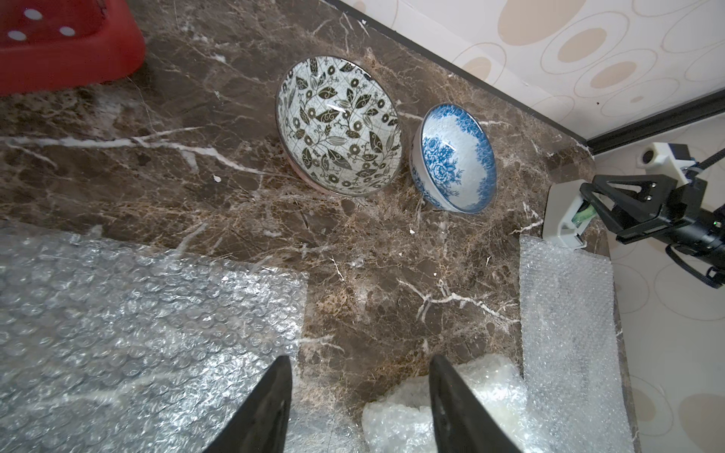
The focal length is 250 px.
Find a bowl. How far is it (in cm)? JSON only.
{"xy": [451, 154], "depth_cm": 32.5}
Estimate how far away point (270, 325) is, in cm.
21.1
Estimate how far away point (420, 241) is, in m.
0.304
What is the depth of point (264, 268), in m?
0.215
